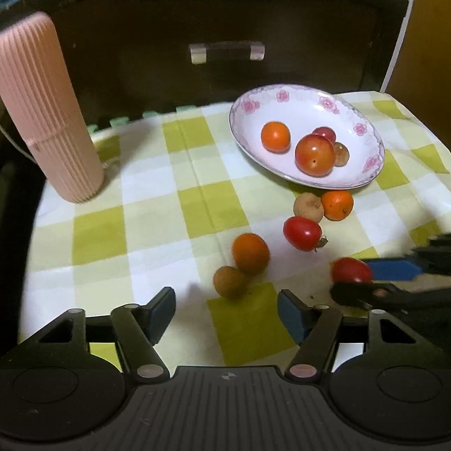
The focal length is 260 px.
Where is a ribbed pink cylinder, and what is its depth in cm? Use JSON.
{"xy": [44, 83], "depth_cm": 12.9}
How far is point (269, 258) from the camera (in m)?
0.209
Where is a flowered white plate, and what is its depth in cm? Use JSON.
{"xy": [305, 108], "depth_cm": 31.6}
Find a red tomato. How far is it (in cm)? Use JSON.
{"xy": [347, 270], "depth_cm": 17.9}
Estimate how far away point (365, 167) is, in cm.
25.8
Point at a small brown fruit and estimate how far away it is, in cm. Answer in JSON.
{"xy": [307, 205], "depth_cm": 22.6}
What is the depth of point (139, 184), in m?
0.259
